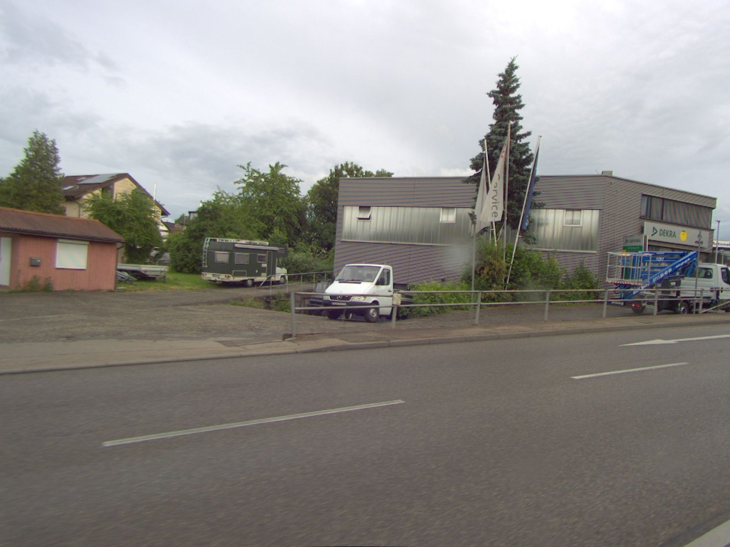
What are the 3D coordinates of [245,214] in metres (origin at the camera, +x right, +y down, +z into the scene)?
(-12.83, -6.12, 48.22)

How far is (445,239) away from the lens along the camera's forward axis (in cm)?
2961

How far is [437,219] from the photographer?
98.1 feet

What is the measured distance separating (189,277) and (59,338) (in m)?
21.1

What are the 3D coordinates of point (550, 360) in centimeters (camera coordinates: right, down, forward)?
(312, 141, 756)

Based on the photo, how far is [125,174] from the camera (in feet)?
179

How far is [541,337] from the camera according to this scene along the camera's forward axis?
397 inches

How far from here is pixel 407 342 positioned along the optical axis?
920cm

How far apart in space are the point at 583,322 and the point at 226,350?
9428 millimetres

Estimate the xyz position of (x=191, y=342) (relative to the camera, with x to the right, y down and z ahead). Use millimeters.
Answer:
(-3330, 1273, 8578)

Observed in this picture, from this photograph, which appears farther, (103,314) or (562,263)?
(562,263)

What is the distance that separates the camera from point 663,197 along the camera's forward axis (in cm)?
2846

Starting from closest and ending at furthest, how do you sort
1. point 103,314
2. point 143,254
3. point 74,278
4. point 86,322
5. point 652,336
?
point 652,336 < point 86,322 < point 103,314 < point 74,278 < point 143,254

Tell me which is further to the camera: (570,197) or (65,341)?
(570,197)

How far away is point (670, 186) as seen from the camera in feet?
94.1

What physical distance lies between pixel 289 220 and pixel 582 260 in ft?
128

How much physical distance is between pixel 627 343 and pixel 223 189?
58.6 m

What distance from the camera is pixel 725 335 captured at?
11278 millimetres

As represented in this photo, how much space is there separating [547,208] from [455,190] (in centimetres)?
571

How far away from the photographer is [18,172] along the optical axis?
144 feet

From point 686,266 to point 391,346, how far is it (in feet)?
57.7

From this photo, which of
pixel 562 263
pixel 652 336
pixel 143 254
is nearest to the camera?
pixel 652 336

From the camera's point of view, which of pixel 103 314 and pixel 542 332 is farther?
pixel 103 314
